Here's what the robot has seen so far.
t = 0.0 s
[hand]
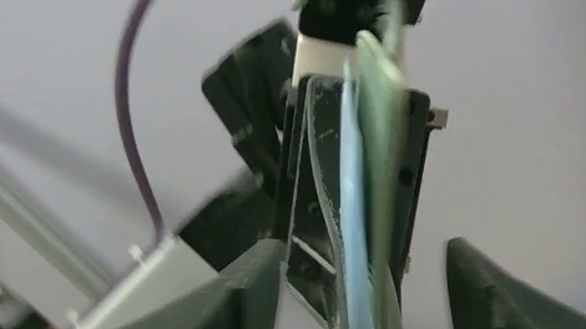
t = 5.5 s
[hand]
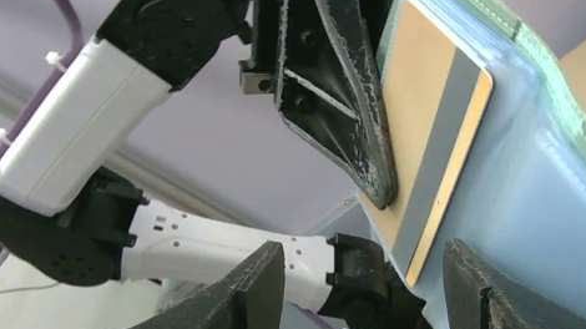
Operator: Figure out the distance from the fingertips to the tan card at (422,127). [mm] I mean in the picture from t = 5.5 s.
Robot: 43 mm
